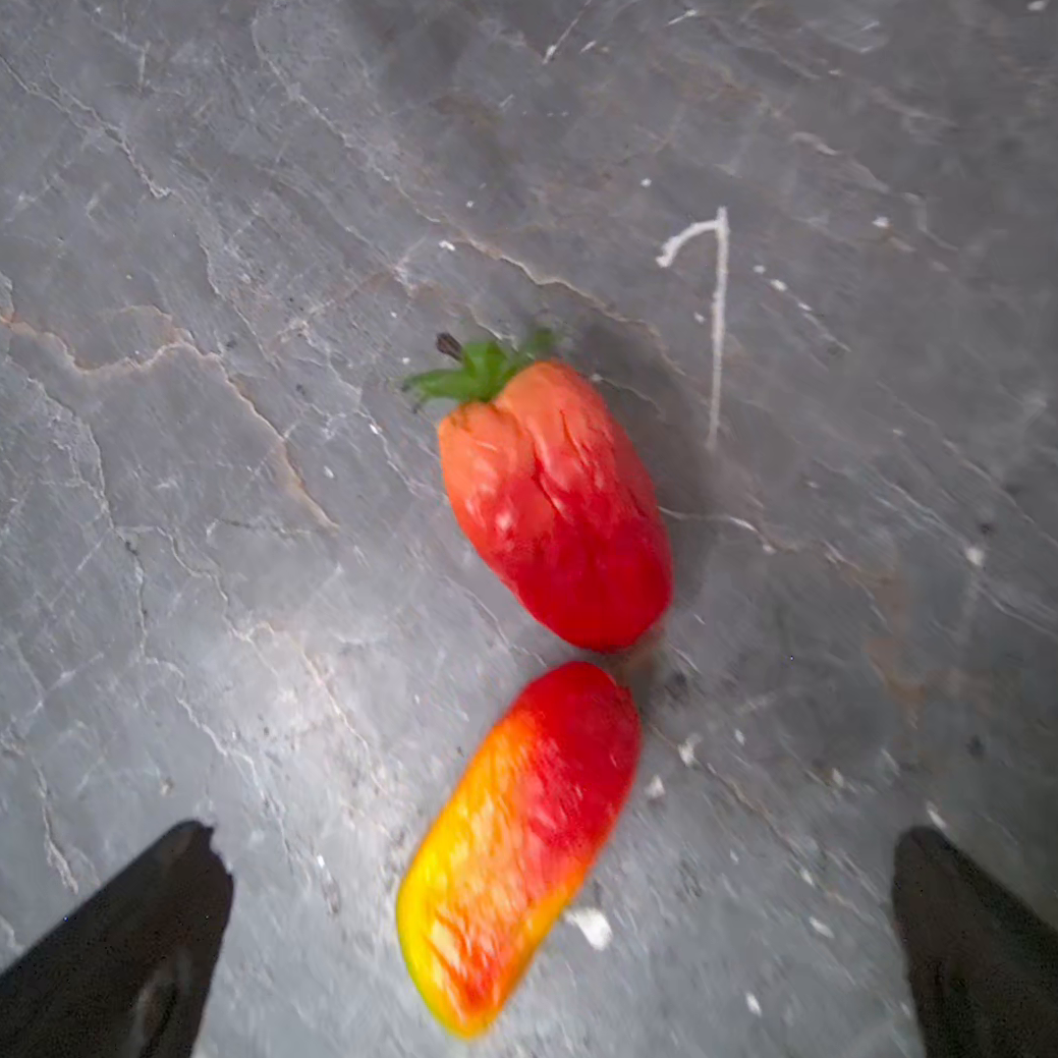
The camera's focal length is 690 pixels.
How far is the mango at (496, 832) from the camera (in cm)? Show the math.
Actual size ≈ 3.9 cm
Edge pixels: (447, 802), (582, 885)
Size in pixels = √((582 - 447)² + (885 - 802)²) = 158 px
Depth = focal length · actual size / size in pixels = 690 · 3.9 / 158 = 17.0 cm
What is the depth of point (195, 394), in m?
0.225
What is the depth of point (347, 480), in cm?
21.6
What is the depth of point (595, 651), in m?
0.200
